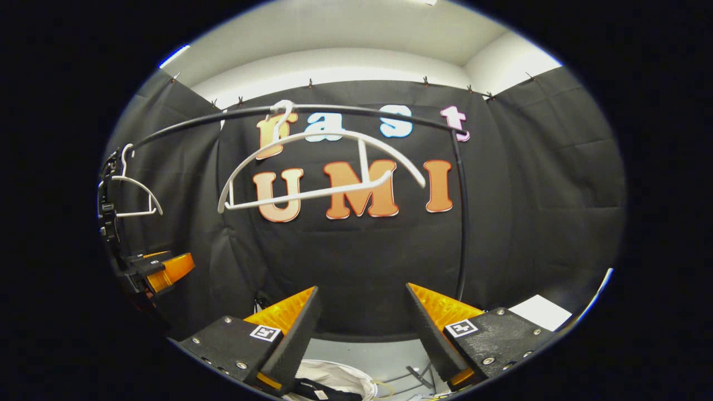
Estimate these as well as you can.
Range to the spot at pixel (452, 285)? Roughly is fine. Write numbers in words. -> eighty-four centimetres
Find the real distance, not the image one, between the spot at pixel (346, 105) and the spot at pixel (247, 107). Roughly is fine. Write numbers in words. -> seventy-seven centimetres
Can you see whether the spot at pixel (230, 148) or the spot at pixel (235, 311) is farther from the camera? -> the spot at pixel (230, 148)
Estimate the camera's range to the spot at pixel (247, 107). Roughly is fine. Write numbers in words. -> ninety-five centimetres
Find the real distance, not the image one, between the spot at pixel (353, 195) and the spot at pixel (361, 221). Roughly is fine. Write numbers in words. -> sixteen centimetres
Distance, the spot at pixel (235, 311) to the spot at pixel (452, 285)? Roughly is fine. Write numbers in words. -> one hundred thirty-five centimetres
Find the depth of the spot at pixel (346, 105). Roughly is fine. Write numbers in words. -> ninety-four centimetres
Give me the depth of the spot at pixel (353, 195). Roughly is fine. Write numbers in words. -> ninety-four centimetres
